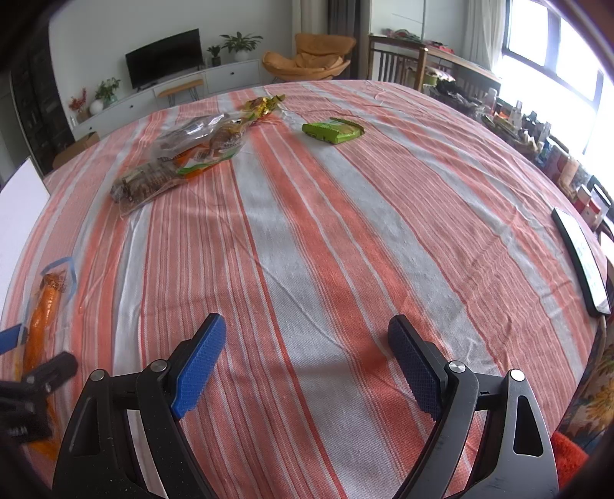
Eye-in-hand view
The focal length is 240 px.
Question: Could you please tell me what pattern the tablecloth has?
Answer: Red and white stripes

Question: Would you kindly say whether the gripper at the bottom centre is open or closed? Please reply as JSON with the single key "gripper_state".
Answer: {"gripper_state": "open"}

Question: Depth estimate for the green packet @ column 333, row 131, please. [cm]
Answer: 22.9 centimetres

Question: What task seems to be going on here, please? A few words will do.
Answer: Picking up packets and wrappers from a table

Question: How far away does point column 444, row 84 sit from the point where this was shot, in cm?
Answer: 59.1 centimetres

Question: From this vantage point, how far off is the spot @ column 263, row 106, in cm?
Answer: 29.5 centimetres

